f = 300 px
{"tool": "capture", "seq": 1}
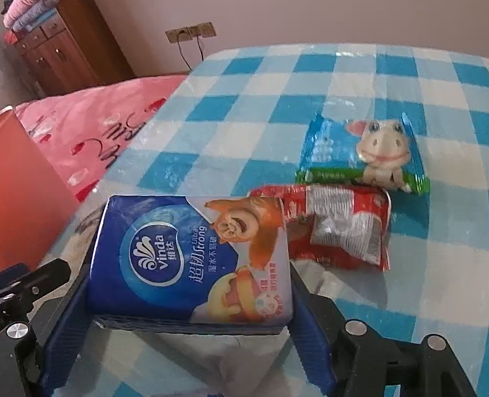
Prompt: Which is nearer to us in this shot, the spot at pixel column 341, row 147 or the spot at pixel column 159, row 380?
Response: the spot at pixel column 159, row 380

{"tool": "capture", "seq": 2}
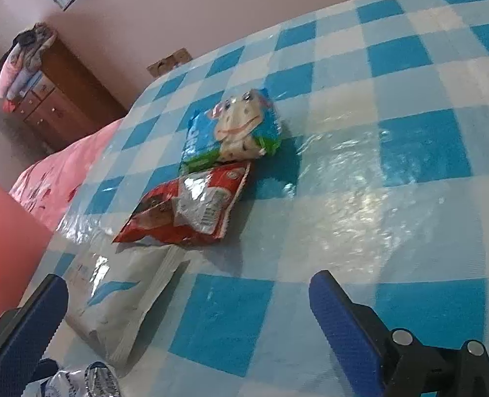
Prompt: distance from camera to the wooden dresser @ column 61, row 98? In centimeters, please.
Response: 173.1 cm

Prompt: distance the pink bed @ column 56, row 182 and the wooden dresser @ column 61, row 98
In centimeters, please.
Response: 127.5 cm

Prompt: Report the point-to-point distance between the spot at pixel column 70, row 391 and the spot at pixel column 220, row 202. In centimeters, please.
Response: 17.0 cm

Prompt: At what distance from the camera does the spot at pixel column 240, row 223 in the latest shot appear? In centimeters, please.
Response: 20.1 cm

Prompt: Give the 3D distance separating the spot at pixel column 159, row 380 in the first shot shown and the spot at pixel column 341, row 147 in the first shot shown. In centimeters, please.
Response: 21.6 cm

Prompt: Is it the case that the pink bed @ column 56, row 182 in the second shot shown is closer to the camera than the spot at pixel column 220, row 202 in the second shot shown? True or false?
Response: false

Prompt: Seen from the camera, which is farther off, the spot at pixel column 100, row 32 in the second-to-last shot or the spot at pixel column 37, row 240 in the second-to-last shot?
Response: the spot at pixel column 100, row 32 in the second-to-last shot

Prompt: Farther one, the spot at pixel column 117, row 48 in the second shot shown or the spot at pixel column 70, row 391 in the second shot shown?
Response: the spot at pixel column 117, row 48 in the second shot shown

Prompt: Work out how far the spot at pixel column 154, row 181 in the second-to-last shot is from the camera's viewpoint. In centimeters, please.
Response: 30.7 cm

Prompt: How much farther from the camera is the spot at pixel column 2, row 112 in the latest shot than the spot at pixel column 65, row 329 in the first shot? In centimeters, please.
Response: 195.1 cm

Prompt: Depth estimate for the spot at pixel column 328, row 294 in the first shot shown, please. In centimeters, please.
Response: 18.5 cm

